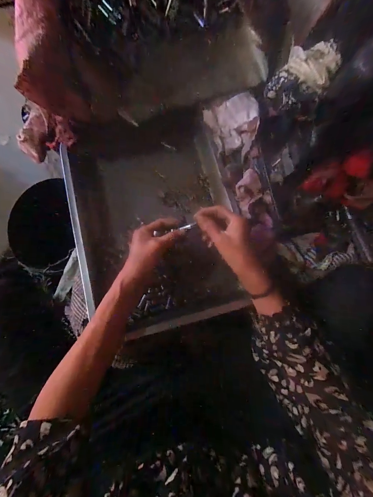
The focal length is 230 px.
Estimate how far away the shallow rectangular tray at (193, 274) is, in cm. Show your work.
Opposite edges: (119, 120), (156, 333)
True span ≈ 40.7 cm
Span in pixels = √((156 - 119)² + (333 - 120)²) = 216 px
Depth = focal length · true span / span in pixels = 230 · 40.7 / 216 = 43.3 cm
